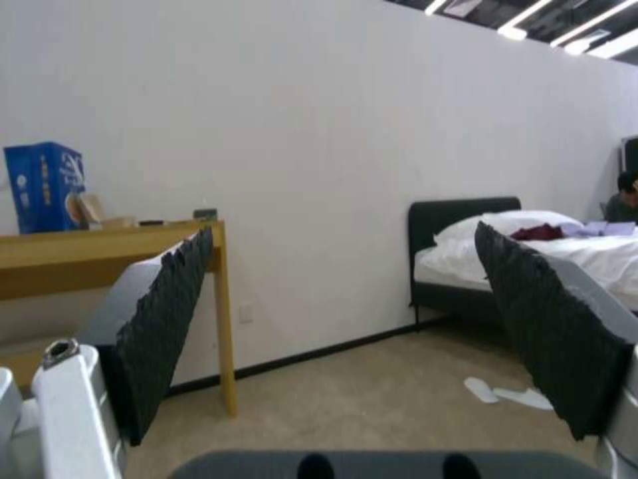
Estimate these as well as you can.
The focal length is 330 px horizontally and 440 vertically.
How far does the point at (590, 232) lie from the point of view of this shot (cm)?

approximately 195.5 centimeters

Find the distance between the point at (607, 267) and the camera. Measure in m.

approximately 1.432 meters

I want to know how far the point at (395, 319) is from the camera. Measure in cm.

approximately 261.0 centimeters

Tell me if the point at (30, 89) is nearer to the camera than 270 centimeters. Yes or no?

yes

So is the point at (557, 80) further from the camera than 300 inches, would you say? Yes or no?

no

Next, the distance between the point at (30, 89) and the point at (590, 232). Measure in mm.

approximately 3204 millimeters

